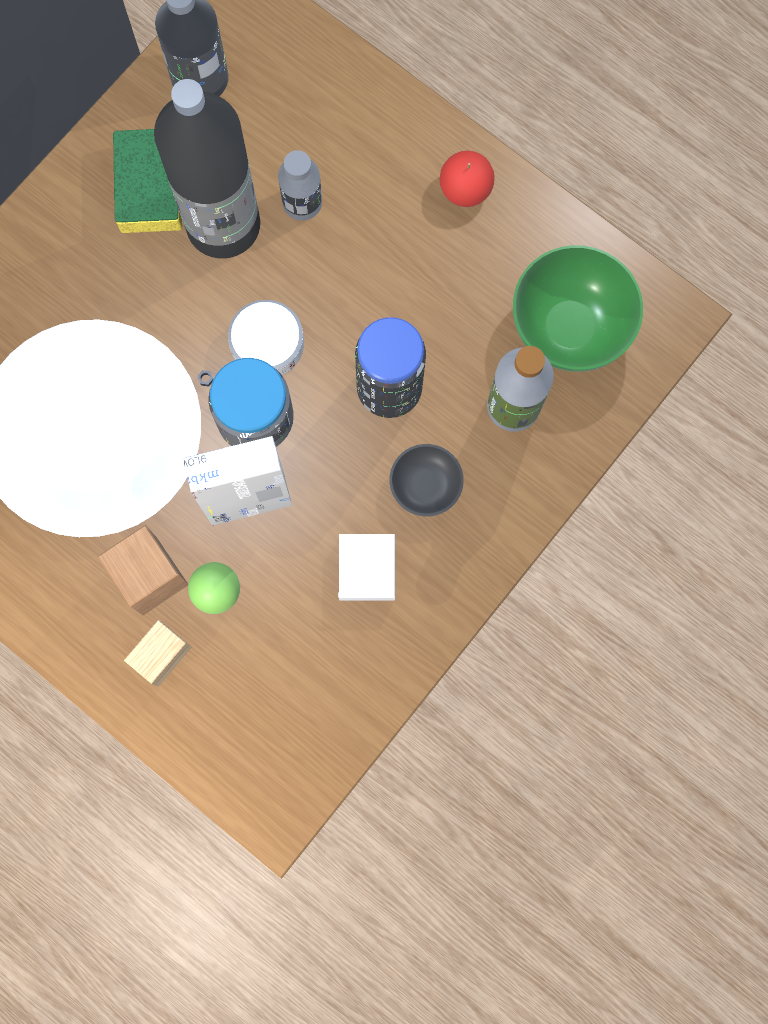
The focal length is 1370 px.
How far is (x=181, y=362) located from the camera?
5.190 feet

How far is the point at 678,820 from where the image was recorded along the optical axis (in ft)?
7.568

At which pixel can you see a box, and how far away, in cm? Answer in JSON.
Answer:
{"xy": [366, 567], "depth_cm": 151.0}

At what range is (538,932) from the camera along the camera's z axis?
7.451 ft

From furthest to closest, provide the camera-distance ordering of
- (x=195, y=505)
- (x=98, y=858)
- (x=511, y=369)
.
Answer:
1. (x=98, y=858)
2. (x=195, y=505)
3. (x=511, y=369)

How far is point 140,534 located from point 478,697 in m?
1.022

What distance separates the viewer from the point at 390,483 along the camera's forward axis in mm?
1531

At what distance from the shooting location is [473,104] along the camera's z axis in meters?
2.553

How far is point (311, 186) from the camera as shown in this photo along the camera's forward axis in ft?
5.059

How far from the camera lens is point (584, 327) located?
5.210 ft

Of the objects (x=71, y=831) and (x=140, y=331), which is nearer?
(x=140, y=331)

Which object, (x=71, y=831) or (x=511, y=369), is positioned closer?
(x=511, y=369)

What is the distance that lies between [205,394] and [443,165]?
38.1 centimetres

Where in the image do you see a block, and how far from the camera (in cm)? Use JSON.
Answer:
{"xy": [142, 570], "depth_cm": 145.2}

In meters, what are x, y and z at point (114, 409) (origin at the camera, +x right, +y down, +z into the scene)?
(-0.307, -0.117, 1.567)

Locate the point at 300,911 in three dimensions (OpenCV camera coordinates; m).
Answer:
(-0.138, 0.661, 2.276)

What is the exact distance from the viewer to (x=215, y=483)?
136.8 cm

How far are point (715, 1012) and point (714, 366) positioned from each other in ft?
3.610

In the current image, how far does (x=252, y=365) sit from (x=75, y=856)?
1.154 m
